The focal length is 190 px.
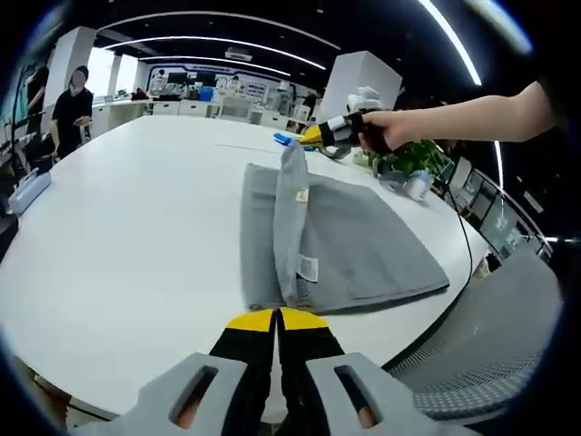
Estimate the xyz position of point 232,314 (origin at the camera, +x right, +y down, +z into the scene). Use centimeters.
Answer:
(-4.0, 7.3, 13.5)

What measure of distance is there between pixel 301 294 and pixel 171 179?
0.261 m

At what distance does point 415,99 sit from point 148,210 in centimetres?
511.5

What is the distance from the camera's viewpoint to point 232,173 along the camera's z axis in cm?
34.9

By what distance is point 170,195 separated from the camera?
0.233 m

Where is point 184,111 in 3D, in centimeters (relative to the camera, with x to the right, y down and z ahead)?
(-133.8, -149.0, 204.1)

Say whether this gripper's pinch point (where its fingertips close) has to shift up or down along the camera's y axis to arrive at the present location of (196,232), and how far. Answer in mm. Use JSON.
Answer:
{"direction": "up", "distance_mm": 38}

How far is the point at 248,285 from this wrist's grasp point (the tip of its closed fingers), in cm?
4.7

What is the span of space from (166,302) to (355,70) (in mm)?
4048

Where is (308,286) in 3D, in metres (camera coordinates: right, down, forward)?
(0.024, 0.063, 0.179)

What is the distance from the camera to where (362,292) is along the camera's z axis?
190 millimetres

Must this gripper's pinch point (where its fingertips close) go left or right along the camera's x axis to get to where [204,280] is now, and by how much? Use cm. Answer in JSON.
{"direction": "left", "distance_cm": 6.6}

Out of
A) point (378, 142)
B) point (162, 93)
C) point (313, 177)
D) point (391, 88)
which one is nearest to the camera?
point (378, 142)

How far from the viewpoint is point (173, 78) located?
3.736 m

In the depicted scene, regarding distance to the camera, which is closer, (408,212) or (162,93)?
(408,212)

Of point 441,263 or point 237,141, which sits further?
point 237,141

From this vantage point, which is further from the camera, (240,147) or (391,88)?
(391,88)

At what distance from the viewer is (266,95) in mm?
5294

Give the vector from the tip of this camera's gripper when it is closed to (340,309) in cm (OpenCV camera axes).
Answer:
(5.8, 3.5, 4.3)

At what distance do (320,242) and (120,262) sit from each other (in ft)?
0.755

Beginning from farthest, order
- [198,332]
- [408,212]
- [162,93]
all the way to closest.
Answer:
[162,93], [408,212], [198,332]

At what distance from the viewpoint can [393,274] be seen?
0.753 ft

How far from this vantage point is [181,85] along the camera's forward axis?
396.4cm

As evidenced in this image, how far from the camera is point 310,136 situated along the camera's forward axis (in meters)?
0.333

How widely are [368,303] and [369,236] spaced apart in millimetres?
141

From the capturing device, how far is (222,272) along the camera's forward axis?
0.541 feet

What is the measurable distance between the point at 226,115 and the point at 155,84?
4.091 meters
